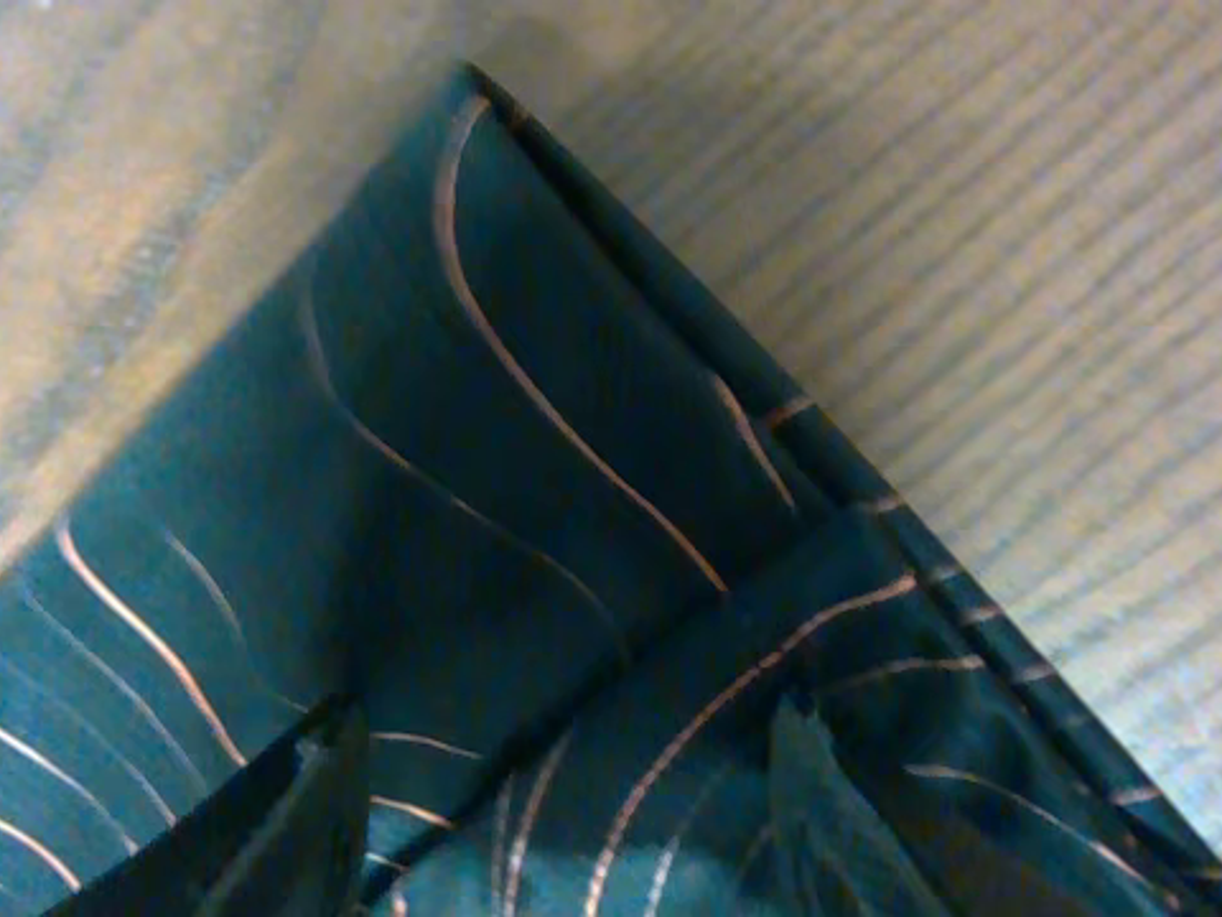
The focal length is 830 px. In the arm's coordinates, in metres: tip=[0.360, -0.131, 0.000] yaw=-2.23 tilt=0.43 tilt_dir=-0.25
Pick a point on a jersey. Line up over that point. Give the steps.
Jersey: pixel (523, 561)
Where the gripper would land: (576, 730)
Gap right in the image ~ -0.007 m
Gap up in the image ~ 0.021 m
Image right, in the arm's axes = (cos(yaw), sin(yaw)) = (cos(-2.23), sin(-2.23)) = (-0.612, -0.790)
Image up, in the arm's axes = (-sin(yaw), cos(yaw)) = (0.790, -0.612)
Move = gap right * image right + gap up * image up = -0.007 * (-0.612, -0.790) + 0.021 * (0.790, -0.612) = (0.021, -0.007) m
Goal = tip + move = (0.360, -0.131) + (0.021, -0.007) = (0.381, -0.138) m
Length of the move = sqrt(0.021**2 + (-0.007)**2) = 0.022 m
Lined up before moving (within 0.02 m)? 0.022 >= 0.02, so no
